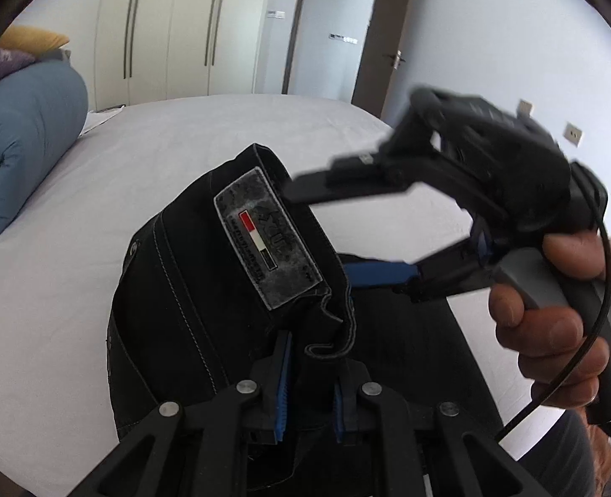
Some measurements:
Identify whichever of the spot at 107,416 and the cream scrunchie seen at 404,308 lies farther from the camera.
Not in view.
door visible? (Y/N)
Y.
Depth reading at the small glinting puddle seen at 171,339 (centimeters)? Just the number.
Not in view.
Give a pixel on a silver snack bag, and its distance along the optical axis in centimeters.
Silver snack bag not found.
